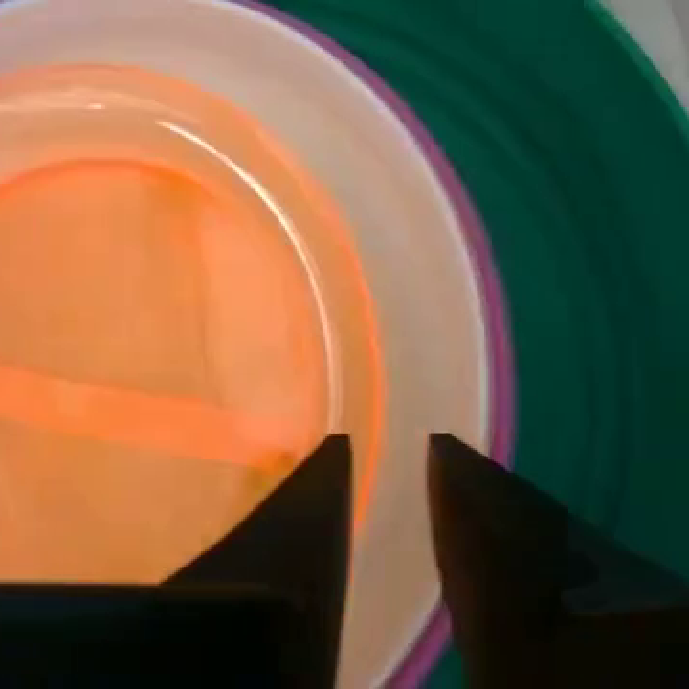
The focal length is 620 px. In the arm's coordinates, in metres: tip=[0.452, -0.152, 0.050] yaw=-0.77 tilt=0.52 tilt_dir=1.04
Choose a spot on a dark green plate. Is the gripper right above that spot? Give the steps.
Dark green plate: at (649, 393)
Spot straight below the gripper: (392, 456)
Gap right in the image ≈ 0.055 m
Gap up in the image ≈ 0.013 m
Image right, in the arm's axes = (cos(yaw), sin(yaw)) = (cos(-0.77), sin(-0.77)) = (0.718, -0.696)
Image up, in the arm's axes = (-sin(yaw), cos(yaw)) = (0.696, 0.718)
Move = gap right × image right + gap up × image up = 0.055 × (0.718, -0.696) + 0.013 × (0.696, 0.718) = (0.049, -0.029) m
Target = tip + move = (0.452, -0.152) + (0.049, -0.029) = (0.501, -0.181) m
Length of the move = √(0.049² + (-0.029)²) = 0.057 m
Lined up (within 0.02 m)? 0.057 ≥ 0.02, so no
